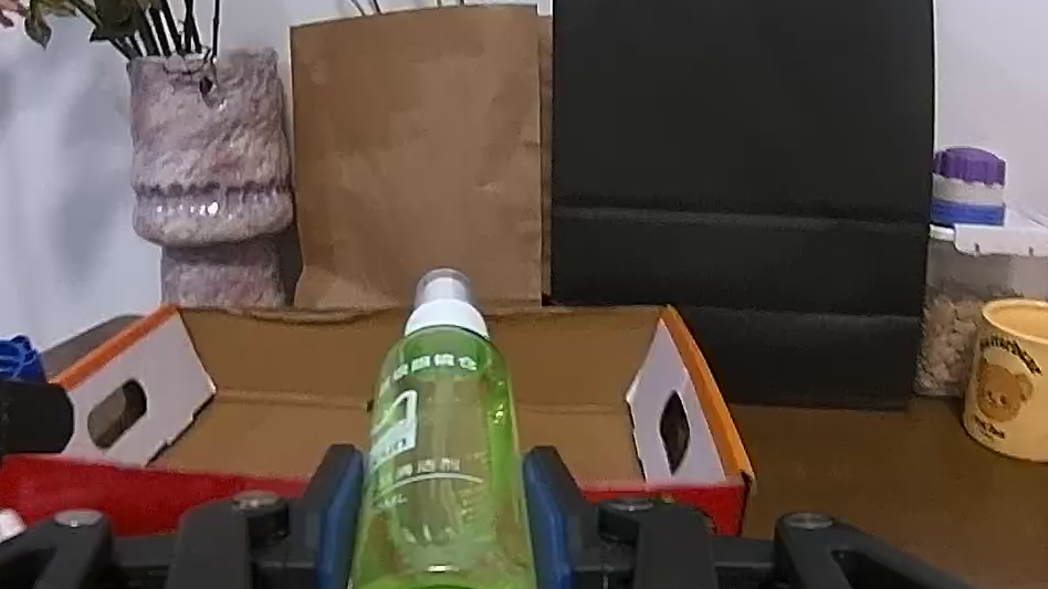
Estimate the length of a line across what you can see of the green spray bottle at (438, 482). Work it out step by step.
Physical span ~ 2.5 cm
Opposite edges: (362, 493), (521, 471)
Span in the image = sqrt((521 - 362)**2 + (493 - 471)**2) = 161 px
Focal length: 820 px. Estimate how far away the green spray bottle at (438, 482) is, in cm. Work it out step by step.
Distance from the camera = focal length * physical span / span in the image = 820 * 2.5 / 161 = 12.7 cm
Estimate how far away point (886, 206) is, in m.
0.47
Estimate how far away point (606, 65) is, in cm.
50.8
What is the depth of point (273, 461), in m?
0.46
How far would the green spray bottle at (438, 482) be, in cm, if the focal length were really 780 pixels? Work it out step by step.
Distance from the camera = focal length * physical span / span in the image = 780 * 2.5 / 161 = 12.1 cm
